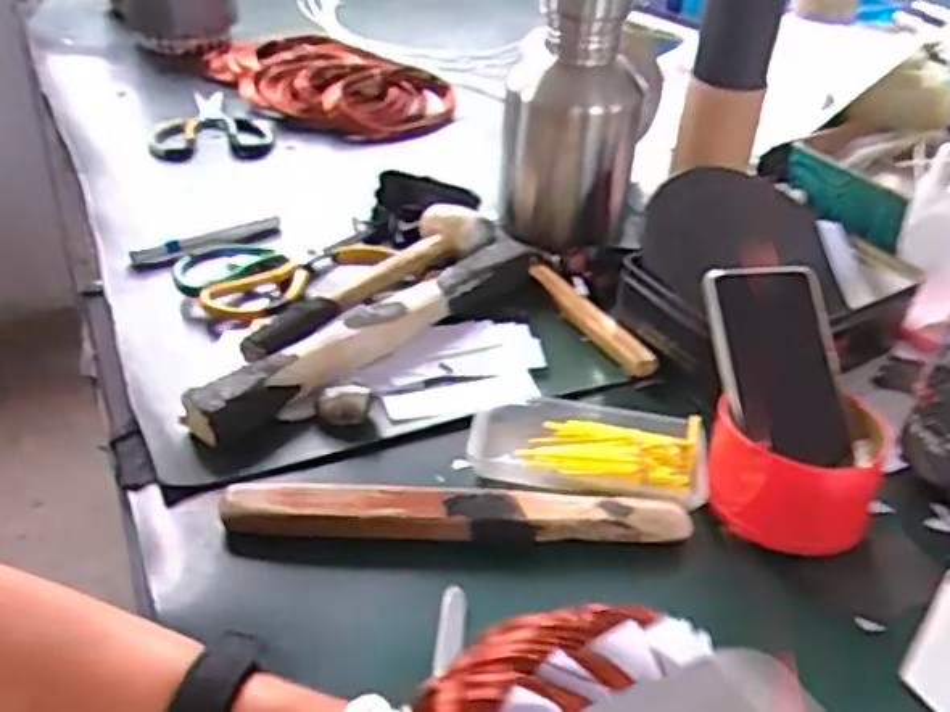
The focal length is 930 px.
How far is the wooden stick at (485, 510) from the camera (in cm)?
56.5
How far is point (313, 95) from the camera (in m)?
1.13
